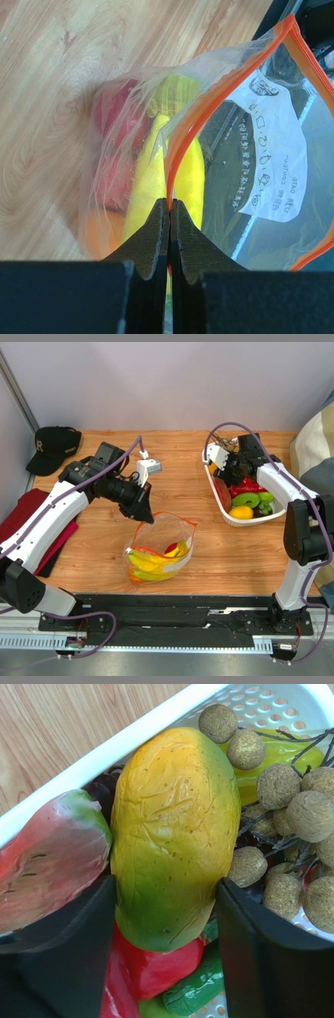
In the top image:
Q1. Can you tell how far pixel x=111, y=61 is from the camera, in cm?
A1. That's 35.1 centimetres.

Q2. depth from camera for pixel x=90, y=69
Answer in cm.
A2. It's 34.0 centimetres away.

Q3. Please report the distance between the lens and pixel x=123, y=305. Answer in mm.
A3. That's 32 millimetres.

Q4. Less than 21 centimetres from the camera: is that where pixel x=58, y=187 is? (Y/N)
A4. N

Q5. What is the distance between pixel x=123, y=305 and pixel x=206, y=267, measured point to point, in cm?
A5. 4.6 centimetres

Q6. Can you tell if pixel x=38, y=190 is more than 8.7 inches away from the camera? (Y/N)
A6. Y

